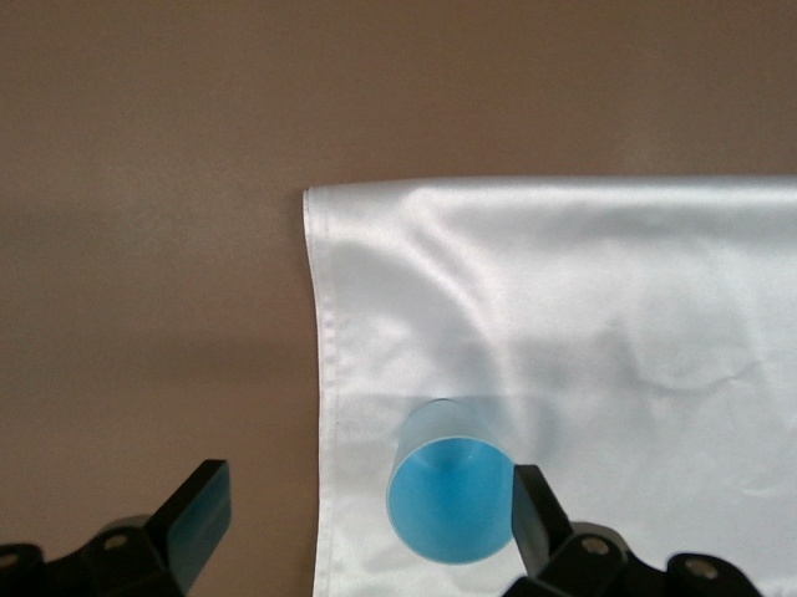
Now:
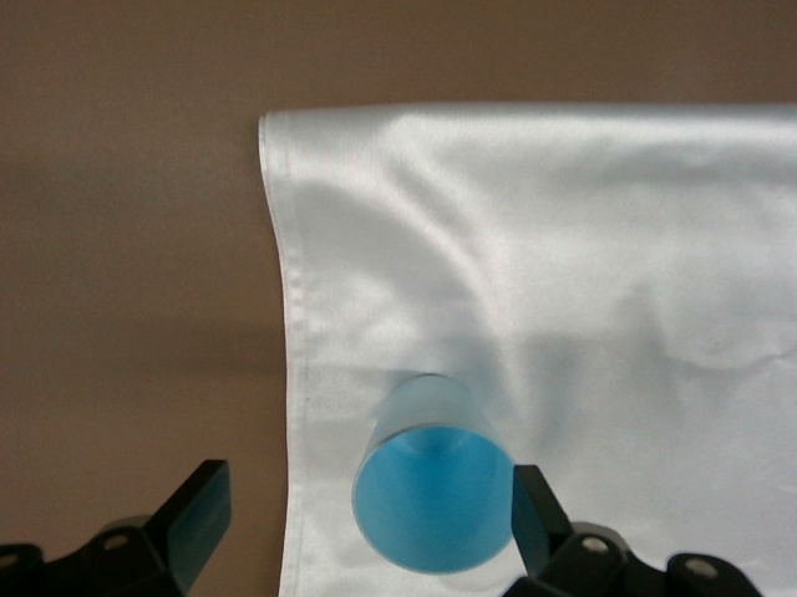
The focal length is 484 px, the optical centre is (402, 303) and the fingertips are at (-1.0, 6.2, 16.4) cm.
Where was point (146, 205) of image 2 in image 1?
[202, 261]
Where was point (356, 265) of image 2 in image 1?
[380, 308]
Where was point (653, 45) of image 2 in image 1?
[613, 131]
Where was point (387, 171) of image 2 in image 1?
[407, 232]
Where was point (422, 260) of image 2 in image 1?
[435, 303]
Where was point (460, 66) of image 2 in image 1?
[462, 148]
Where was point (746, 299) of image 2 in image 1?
[702, 330]
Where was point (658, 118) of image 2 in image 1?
[621, 188]
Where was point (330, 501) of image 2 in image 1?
[357, 514]
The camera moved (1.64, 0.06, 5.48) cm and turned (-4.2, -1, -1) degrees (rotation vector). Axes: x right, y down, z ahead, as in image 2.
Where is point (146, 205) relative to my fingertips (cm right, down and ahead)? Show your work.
Same point in image 1: (202, 261)
Lens distortion: small
Corrected for the turn = (202, 261) rotated by (4.2, 1, 1) degrees = (211, 222)
Disparity in x = 211 - 146 = 65 px
Pixels from centre = 211 - 402 = -191 px
Depth = (focal length * move right - pixels from centre * move ahead) / disparity = (484 * 1.64 - (-191) * 5.48) / 65 = (793.76 - (-1046.68)) / 65 = 1840.44 / 65 = 28.3 cm
Right of the camera = (x - centre x) * depth / focal length = (146 - 402) * 28.3 / 484 = -15.0 cm
Down from the camera = (y - centre y) * depth / focal length = (205 - 303) * 28.3 / 484 = -5.7 cm
From the fingertips = (right, down, depth) - fingertips = (-15.0, -5.7, 28.3) - (-1.0, 6.2, 16.4) = (-14.0, -11.9, 11.9) cm
Between the fingers? no
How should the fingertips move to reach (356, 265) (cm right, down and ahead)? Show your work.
Same point in image 1: (380, 308)
Lens distortion: small
Corrected for the turn = (380, 308) rotated by (4.2, 1, 1) degrees = (389, 272)
Disparity in x = 389 - 356 = 33 px
Pixels from centre = 389 - 402 = -13 px
Depth = (focal length * move right - pixels from centre * move ahead) / disparity = (484 * 1.64 - (-13) * 5.48) / 33 = (793.76 - (-71.24)) / 33 = 865 / 33 = 26.2 cm
Right of the camera = (x - centre x) * depth / focal length = (356 - 402) * 26.2 / 484 = -2.5 cm
Down from the camera = (y - centre y) * depth / focal length = (265 - 303) * 26.2 / 484 = -2.1 cm
From the fingertips = (right, down, depth) - fingertips = (-2.5, -2.1, 26.2) - (-1.0, 6.2, 16.4) = (-1.5, -8.3, 9.8) cm
Between the fingers? no
